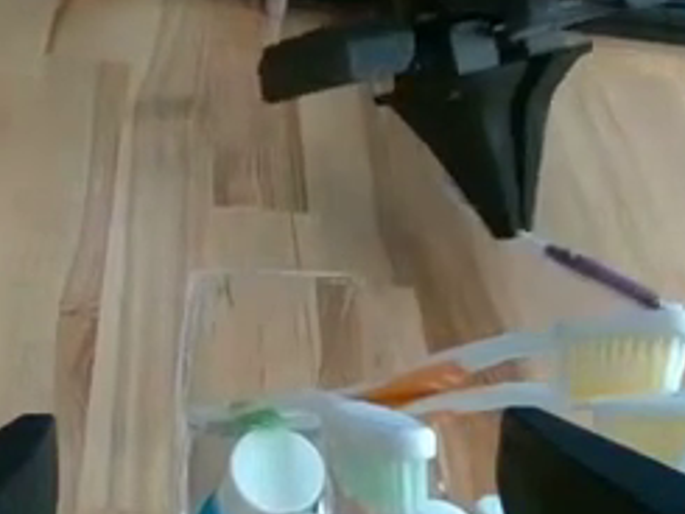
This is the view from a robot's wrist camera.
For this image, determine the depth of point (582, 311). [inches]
16.1 inches.
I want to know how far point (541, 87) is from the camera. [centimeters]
37.6 centimeters.
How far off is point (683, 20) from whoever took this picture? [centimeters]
58.0 centimeters.
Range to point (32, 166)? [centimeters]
38.9 centimeters.
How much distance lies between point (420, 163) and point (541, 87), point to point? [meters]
0.089 meters.
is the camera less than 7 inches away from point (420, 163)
No.
